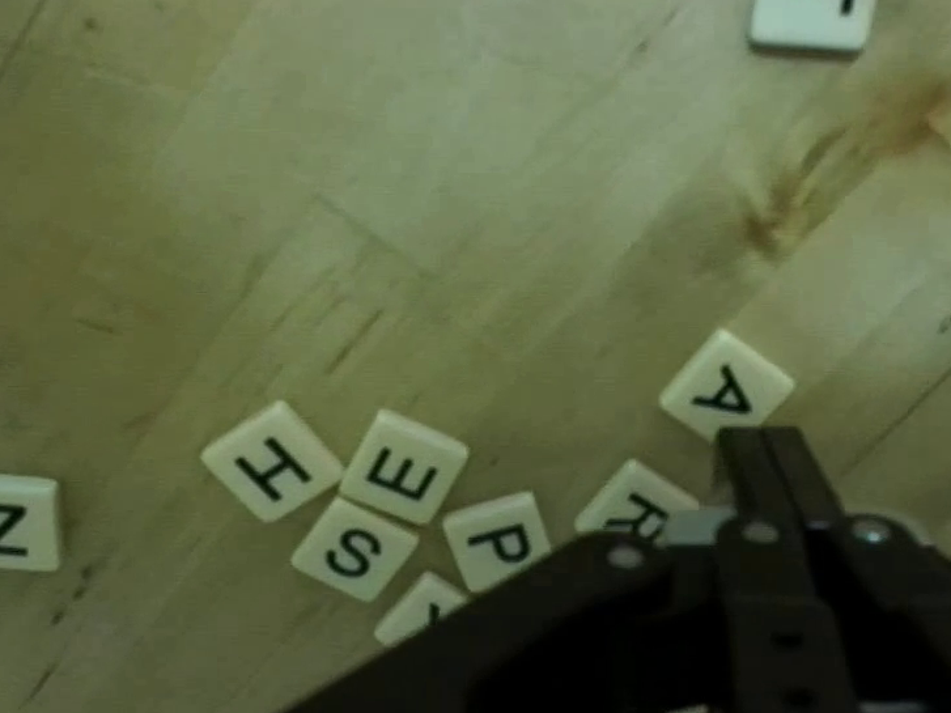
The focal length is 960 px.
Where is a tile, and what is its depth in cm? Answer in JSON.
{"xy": [407, 462], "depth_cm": 18.0}
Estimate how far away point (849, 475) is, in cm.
19.5
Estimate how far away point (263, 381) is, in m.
0.17
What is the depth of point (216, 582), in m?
0.19
